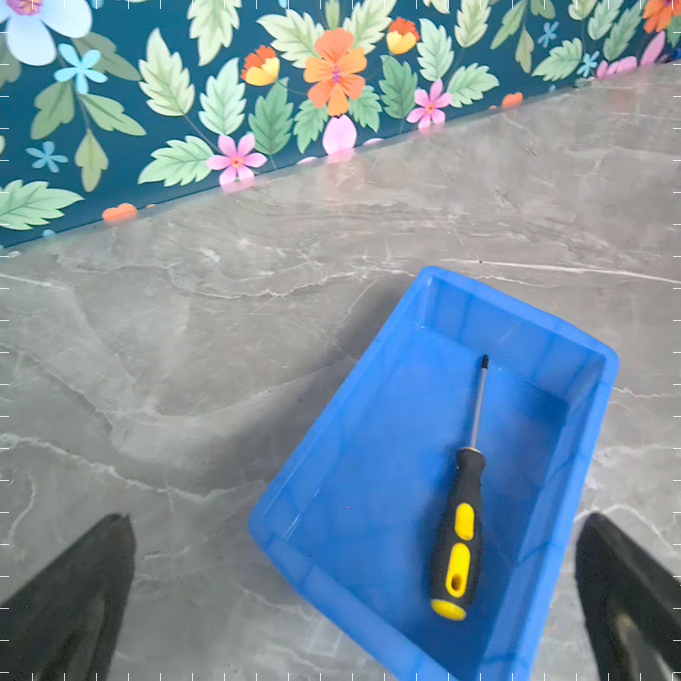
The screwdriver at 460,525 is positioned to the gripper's right.
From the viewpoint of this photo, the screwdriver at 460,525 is 246 mm away.
